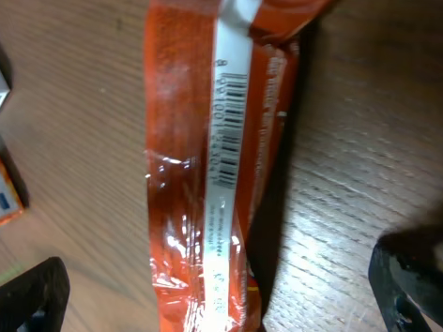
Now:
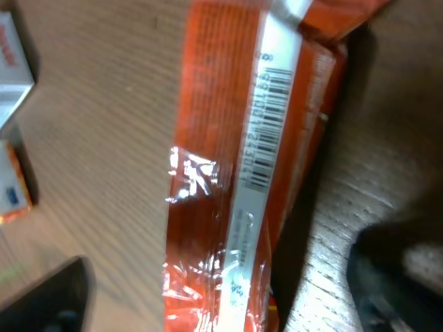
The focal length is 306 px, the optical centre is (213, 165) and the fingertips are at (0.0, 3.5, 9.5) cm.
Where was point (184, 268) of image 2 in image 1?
[169, 260]
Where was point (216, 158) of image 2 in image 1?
[185, 159]
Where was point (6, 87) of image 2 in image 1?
out of view
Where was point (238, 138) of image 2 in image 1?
[204, 140]
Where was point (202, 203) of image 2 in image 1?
[177, 201]
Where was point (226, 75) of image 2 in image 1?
[186, 81]
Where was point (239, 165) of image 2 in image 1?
[207, 165]
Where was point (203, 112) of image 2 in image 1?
[169, 117]
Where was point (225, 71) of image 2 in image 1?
[185, 78]
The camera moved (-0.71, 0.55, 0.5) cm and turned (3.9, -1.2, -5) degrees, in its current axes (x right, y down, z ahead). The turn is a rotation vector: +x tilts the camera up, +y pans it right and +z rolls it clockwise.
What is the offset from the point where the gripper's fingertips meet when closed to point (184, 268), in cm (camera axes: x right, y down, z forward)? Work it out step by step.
Same point in image 1: (169, 260)
Lens distortion: small
With the camera's turn undone = (169, 260) rotated by (-3.9, 1.2, 5) degrees = (165, 279)
Disparity in x = 165 − 184 = -19 px
Pixels from centre = 165 − 213 = -48 px
Depth = (focal length × move right − pixels from centre × move ahead) ÷ disparity = (306 × (-0.71) − (-48) × 0.5) ÷ (-19) = (-217.26 − (-24)) ÷ (-19) = -193.26 ÷ (-19) = 10.2 cm
Right of the camera = (x − centre x) × depth ÷ focal length = (184 − 213) × 10.2 ÷ 306 = -1.0 cm
Down from the camera = (y − centre y) × depth ÷ focal length = (268 − 165) × 10.2 ÷ 306 = 3.4 cm
Offset = (right, down, depth) − fingertips = (-1.0, 3.4, 10.2) − (0.0, 3.5, 9.5) = (-1.0, -0.1, 0.7) cm
Between the fingers? maybe
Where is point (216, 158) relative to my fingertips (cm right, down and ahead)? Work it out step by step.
Same point in image 1: (185, 159)
Lens distortion: small
With the camera's turn undone = (185, 159) rotated by (-3.9, 1.2, 5) degrees = (191, 178)
Disparity in x = 191 − 216 = -25 px
Pixels from centre = 191 − 213 = -22 px
Depth = (focal length × move right − pixels from centre × move ahead) ÷ disparity = (306 × (-0.71) − (-22) × 0.5) ÷ (-25) = (-217.26 − (-11)) ÷ (-25) = -206.26 ÷ (-25) = 8.3 cm
Right of the camera = (x − centre x) × depth ÷ focal length = (216 − 213) × 8.3 ÷ 306 = 0.1 cm
Down from the camera = (y − centre y) × depth ÷ focal length = (158 − 165) × 8.3 ÷ 306 = -0.2 cm
Offset = (right, down, depth) − fingertips = (0.1, -0.2, 8.3) − (0.0, 3.5, 9.5) = (0.1, -3.7, -1.2) cm
Between the fingers? no
